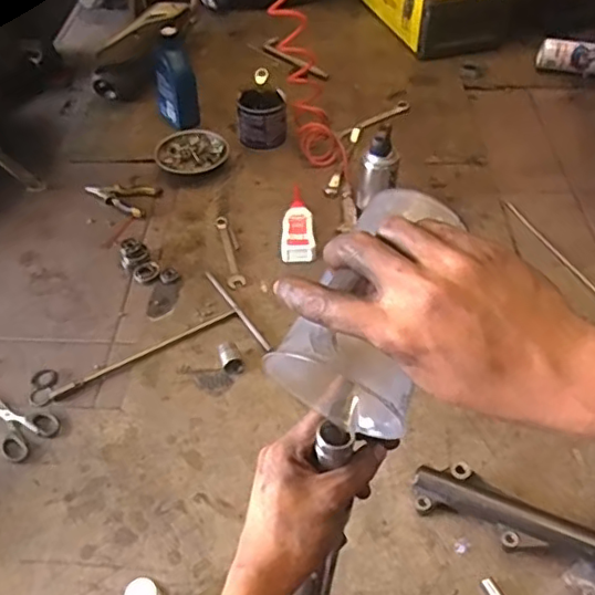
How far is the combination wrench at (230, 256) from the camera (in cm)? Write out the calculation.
Edges: (219, 216), (238, 288)
Actual size across the line of sight: about 13.4 cm
Size in the image = sqrt((238 - 219)^2 + (288 - 216)^2) = 74 px
Focal length: about 640 px
Distance = focal length * actual size / size in the image = 640 * 13.4 / 74 = 115.9 cm
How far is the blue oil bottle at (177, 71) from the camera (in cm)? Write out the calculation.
Edges: (170, 25), (180, 130)
Actual size across the line of sight: about 23.2 cm
Size in the image = sqrt((180 - 170)^2 + (130 - 25)^2) = 105 px
Distance = focal length * actual size / size in the image = 640 * 23.2 / 105 = 141.4 cm
